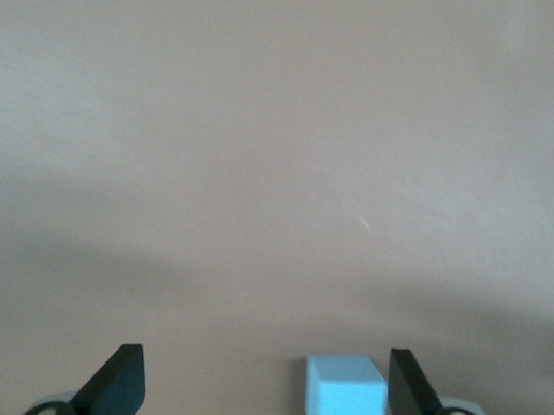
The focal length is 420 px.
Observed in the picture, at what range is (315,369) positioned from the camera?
37.3cm

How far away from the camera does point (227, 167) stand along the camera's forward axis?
397 millimetres

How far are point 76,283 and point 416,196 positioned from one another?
1.095 ft

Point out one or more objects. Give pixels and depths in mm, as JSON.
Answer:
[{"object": "block", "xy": [347, 400], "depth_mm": 344}]

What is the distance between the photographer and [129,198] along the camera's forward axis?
392mm

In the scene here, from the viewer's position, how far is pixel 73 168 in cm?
38.9

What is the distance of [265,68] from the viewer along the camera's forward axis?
39.7cm

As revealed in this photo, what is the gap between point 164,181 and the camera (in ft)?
1.292

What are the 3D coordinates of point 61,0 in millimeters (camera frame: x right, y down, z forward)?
(-196, -188, 386)

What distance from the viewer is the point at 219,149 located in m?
0.396

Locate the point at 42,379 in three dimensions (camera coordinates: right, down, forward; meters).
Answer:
(-0.218, 0.160, 0.390)

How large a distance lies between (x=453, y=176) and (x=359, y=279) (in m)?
0.140

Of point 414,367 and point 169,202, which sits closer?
point 414,367

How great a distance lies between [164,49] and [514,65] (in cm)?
34.5

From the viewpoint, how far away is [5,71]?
385 millimetres

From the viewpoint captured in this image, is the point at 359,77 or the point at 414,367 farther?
the point at 359,77

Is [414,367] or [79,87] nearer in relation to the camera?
[414,367]

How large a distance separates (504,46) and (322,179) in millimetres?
229
